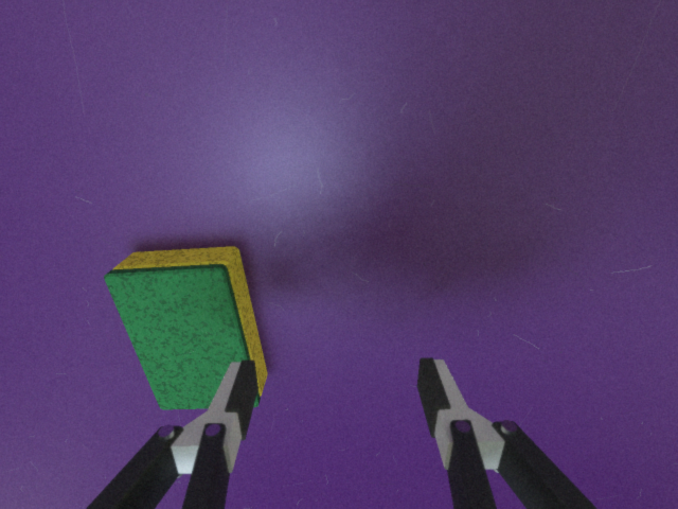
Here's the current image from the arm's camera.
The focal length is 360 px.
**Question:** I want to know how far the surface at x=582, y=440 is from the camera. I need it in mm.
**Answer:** 241

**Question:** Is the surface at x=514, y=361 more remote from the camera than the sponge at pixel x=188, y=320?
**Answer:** Yes.

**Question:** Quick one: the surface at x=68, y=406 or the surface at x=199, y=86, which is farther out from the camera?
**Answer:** surface at x=68, y=406

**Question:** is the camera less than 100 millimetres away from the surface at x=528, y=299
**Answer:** No.

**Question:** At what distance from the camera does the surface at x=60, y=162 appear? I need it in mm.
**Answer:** 172

